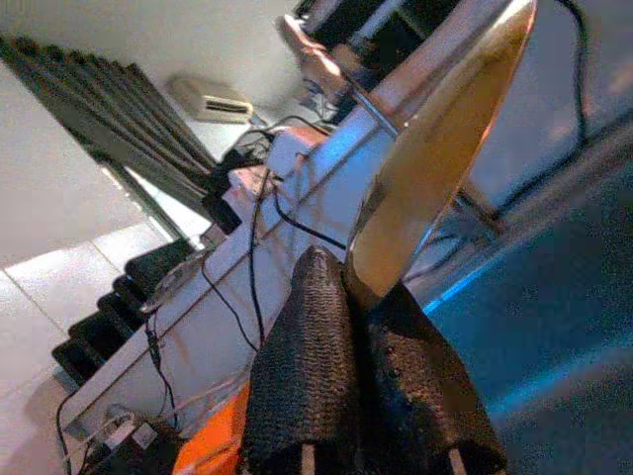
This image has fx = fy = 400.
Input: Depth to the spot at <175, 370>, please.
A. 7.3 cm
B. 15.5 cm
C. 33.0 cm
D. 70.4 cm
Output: D. 70.4 cm
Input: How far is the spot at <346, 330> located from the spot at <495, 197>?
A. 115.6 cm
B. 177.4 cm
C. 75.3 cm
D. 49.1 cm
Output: D. 49.1 cm
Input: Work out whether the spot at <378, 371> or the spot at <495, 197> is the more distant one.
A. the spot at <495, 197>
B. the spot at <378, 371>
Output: A. the spot at <495, 197>
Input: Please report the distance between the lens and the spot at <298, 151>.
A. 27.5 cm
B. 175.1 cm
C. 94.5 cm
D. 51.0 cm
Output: D. 51.0 cm
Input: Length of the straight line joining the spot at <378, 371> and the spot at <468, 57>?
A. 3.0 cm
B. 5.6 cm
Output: B. 5.6 cm
